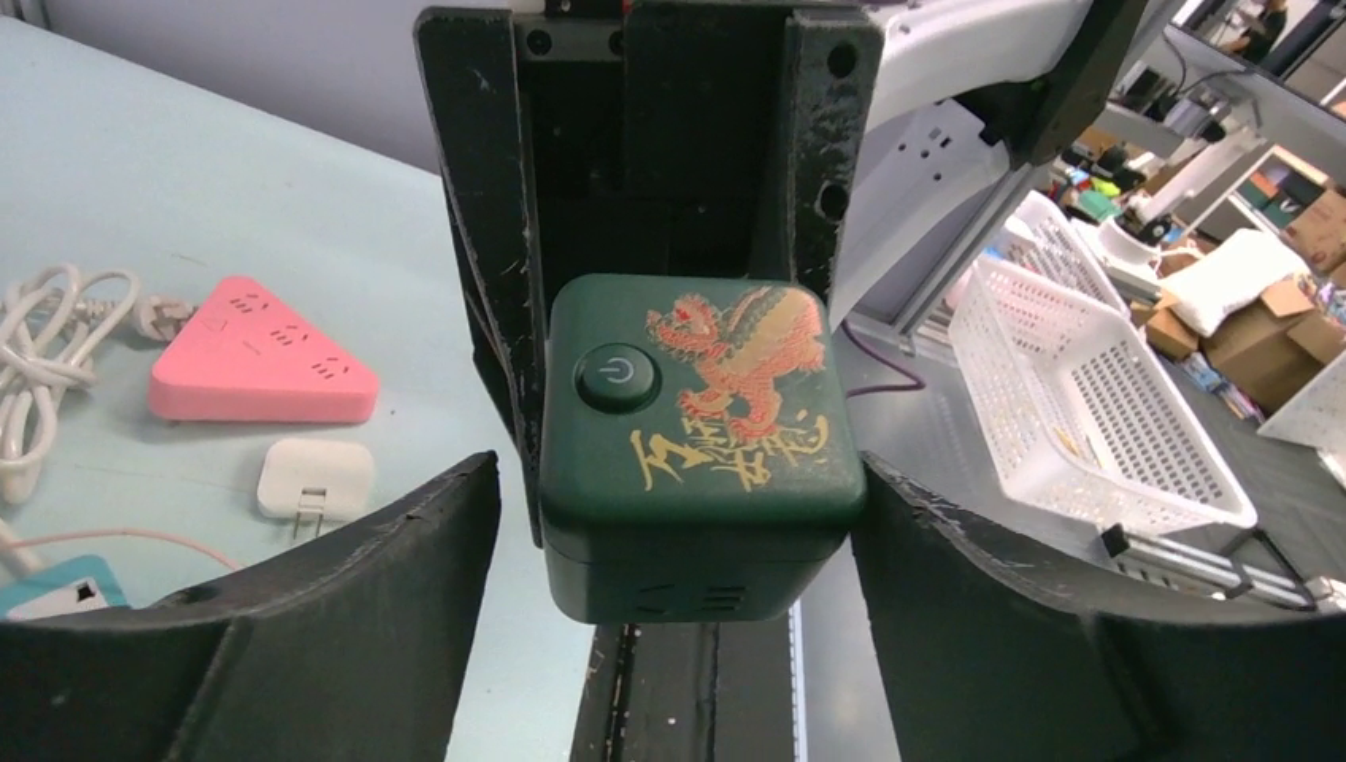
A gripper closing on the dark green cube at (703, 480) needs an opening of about 53 millimeters.
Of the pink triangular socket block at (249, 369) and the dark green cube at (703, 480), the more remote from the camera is the pink triangular socket block.
